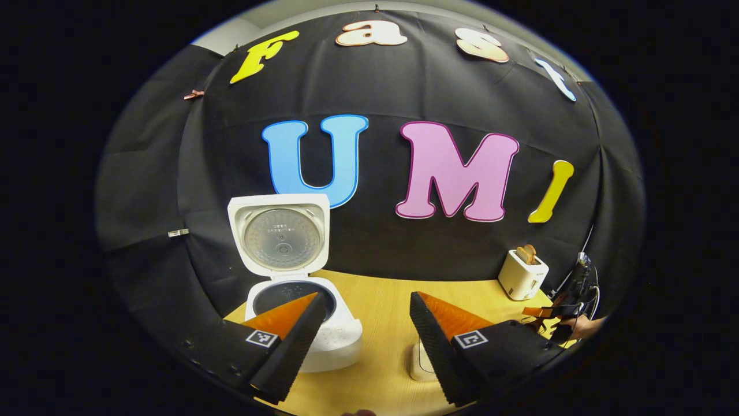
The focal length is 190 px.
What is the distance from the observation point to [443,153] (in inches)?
17.83

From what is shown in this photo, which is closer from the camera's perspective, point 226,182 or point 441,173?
point 441,173

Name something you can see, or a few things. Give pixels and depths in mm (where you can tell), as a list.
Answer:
- pale container (421,361)
- white rice cooker (340,343)
- dark inner pot (277,292): 429 mm

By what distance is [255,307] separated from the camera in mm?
320

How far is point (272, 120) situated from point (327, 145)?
223 mm

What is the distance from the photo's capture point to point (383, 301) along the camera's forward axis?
0.588 meters

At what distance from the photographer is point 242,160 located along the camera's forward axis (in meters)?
0.526

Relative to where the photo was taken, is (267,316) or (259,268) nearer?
(267,316)

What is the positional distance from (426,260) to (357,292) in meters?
0.291

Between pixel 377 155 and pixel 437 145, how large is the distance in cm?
16.6

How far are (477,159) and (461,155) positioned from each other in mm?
50

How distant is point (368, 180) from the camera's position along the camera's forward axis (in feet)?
1.704

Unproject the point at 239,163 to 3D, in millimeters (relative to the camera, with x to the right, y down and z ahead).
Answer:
(-473, -199, 531)

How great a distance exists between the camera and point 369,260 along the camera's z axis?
65.6 centimetres

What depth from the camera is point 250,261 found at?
40.1cm

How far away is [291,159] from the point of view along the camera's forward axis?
20.06 inches

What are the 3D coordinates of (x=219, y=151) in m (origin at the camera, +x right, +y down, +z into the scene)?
(-0.595, -0.274, 0.514)

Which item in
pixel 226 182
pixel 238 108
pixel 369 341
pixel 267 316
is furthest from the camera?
pixel 226 182
